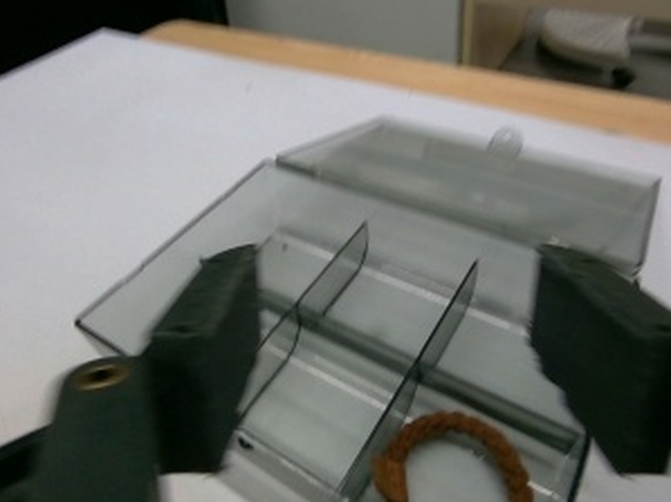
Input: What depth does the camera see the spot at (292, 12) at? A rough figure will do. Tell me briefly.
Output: The spot at (292, 12) sits 156 cm from the camera.
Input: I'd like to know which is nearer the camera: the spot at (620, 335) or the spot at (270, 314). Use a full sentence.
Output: Measured from the camera, the closer of the spot at (620, 335) and the spot at (270, 314) is the spot at (620, 335).
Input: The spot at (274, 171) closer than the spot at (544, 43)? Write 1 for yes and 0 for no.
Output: 1
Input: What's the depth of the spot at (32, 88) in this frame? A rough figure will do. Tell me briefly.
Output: The camera depth at the spot at (32, 88) is 48 cm.
